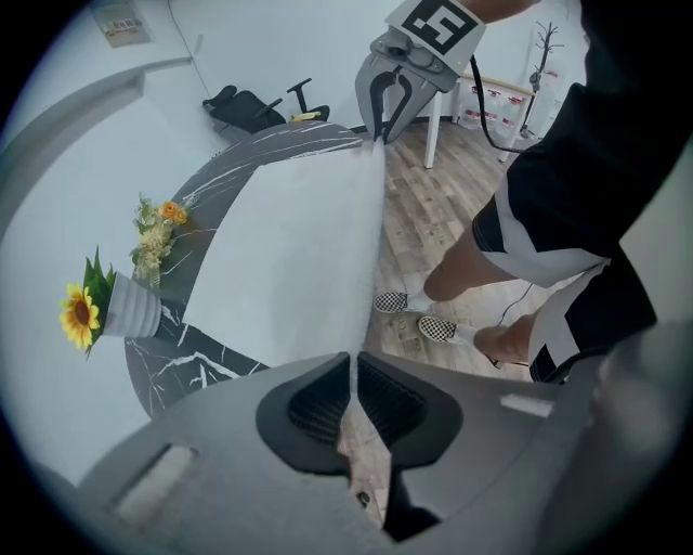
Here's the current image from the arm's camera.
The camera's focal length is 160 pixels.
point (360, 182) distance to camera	195 mm
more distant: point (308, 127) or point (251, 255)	point (308, 127)
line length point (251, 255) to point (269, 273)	43 mm
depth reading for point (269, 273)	167 mm
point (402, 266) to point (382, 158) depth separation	703 mm
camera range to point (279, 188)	225 mm
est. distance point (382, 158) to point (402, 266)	753 mm
